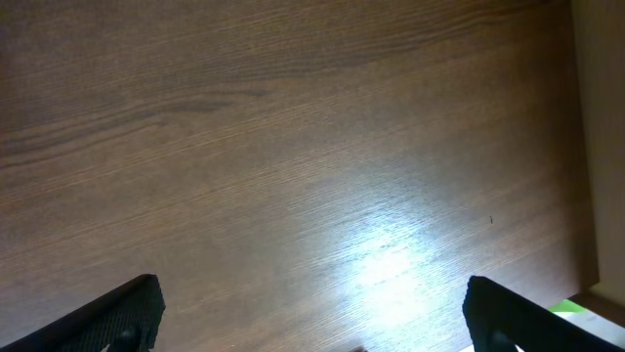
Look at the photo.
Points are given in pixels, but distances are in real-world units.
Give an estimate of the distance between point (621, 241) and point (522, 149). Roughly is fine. 0.20 metres
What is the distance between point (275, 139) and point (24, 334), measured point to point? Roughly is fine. 0.29 metres
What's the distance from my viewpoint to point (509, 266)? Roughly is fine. 0.42 metres
